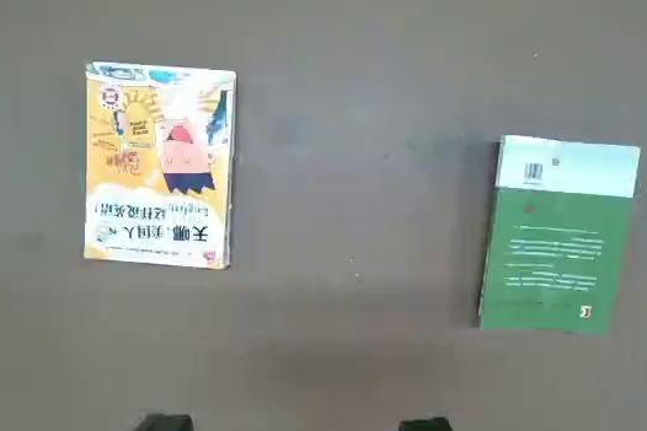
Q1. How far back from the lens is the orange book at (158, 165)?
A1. Roughly 57.9 centimeters from the viewpoint.

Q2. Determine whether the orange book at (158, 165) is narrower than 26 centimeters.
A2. yes

